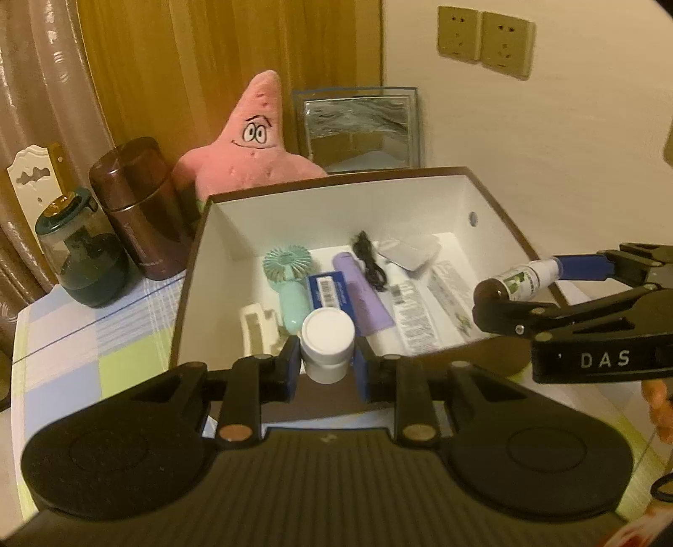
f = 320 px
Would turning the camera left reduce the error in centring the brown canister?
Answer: yes
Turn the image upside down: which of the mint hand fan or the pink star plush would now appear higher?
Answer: the mint hand fan
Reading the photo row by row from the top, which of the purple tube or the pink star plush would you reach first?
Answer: the pink star plush
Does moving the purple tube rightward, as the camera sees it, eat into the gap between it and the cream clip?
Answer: no
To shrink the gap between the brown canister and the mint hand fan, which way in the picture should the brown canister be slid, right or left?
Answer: right
